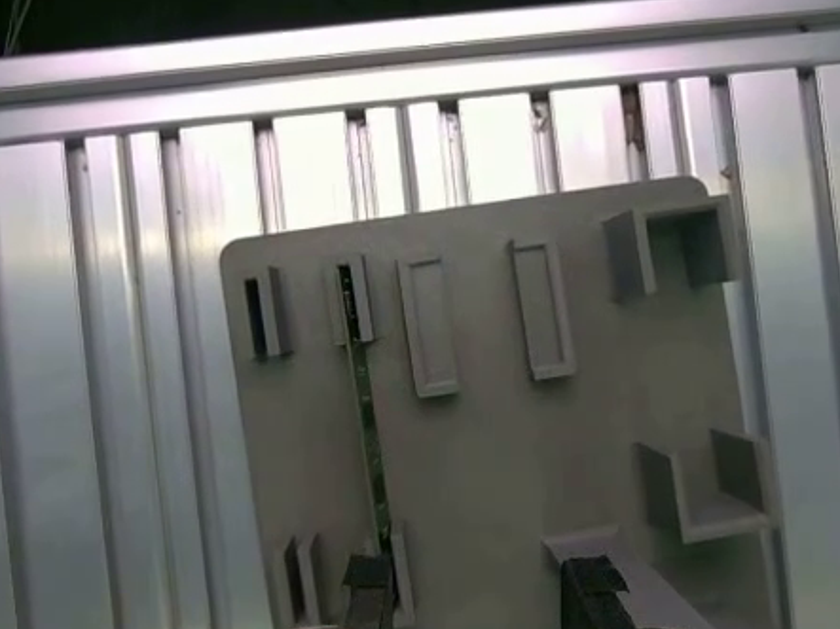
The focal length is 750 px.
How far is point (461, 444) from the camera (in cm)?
31.1
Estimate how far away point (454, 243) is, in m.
0.313
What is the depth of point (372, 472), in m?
0.297
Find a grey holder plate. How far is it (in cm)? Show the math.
Pixel: (529, 376)
Opposite edges: (257, 501), (740, 425)
Size in the image = √((740 - 257)² + (501 - 425)²) = 489 px
Physical size ≈ 20.4 cm
Depth = focal length × physical size / size in the image = 750 × 20.4 / 489 = 31.3 cm
